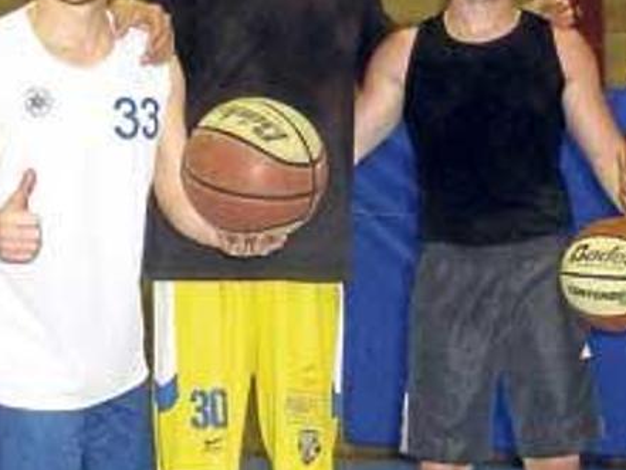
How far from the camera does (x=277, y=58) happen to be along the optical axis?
4896 millimetres

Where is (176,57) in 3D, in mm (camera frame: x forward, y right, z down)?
(4693, -355, -463)

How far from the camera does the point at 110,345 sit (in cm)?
404

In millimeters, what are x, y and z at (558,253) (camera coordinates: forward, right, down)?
(4875, 668, 50)

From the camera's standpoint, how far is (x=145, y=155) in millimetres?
4170

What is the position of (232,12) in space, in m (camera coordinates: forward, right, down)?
(4.90, -0.22, -0.61)

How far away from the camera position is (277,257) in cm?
479

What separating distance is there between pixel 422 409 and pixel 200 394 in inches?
24.4

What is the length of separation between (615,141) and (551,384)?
703mm

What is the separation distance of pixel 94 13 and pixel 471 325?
1384mm

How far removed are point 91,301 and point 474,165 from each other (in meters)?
1.32

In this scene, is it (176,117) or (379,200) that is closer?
(176,117)

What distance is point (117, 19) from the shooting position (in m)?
4.25

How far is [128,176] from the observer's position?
4125 mm

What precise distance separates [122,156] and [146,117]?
122 mm

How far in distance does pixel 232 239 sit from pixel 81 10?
2.17 ft

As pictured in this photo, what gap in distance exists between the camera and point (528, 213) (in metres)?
4.89

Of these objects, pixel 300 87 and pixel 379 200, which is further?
pixel 379 200

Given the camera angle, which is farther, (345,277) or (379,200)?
(379,200)

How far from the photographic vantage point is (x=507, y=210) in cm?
489

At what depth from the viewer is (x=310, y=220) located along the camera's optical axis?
4.80 meters
